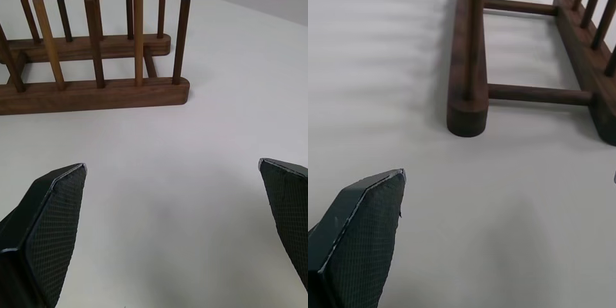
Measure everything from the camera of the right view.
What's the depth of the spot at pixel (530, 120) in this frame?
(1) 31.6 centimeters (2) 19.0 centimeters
2
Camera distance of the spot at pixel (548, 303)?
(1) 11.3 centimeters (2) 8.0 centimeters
1
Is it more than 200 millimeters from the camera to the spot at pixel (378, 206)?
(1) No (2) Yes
1
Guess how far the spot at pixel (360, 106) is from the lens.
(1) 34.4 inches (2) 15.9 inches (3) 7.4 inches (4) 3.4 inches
3
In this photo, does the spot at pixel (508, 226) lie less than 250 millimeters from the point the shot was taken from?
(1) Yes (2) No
1
